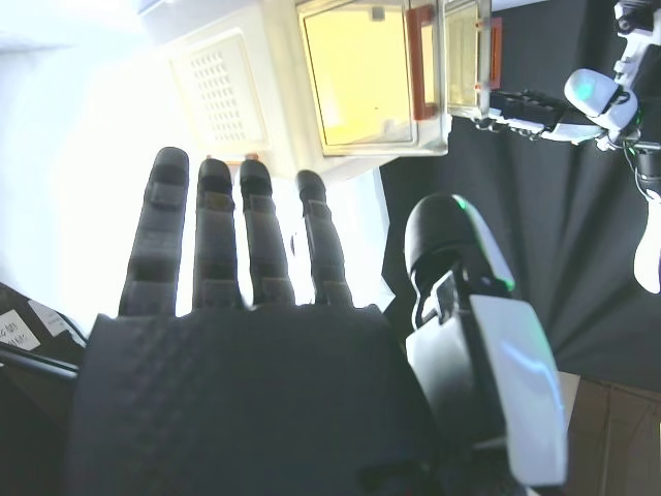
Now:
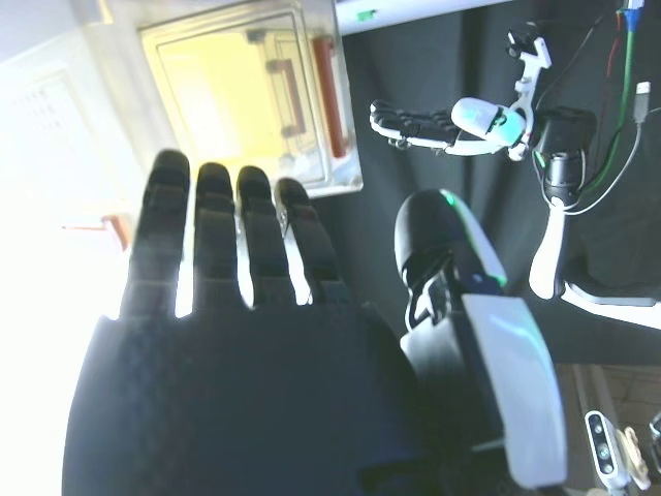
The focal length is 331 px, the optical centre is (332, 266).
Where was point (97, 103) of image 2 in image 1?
[260, 61]
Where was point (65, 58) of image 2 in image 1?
[243, 26]
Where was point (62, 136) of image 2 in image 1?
[228, 88]
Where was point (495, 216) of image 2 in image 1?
[603, 211]
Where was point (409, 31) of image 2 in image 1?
[527, 9]
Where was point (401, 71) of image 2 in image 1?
[513, 52]
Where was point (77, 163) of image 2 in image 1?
[236, 110]
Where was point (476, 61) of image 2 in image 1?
[601, 41]
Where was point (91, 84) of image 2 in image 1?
[259, 46]
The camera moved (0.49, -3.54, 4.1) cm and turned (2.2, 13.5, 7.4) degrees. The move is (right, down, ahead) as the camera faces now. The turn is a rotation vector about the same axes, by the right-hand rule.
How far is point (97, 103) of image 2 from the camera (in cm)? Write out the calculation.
In image 1: (260, 61)
Lens distortion: too large to triangulate
Estimated depth ~ 15.7 cm
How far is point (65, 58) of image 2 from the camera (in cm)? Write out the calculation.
In image 1: (243, 26)
Lens distortion: too large to triangulate
Estimated depth ~ 14.8 cm
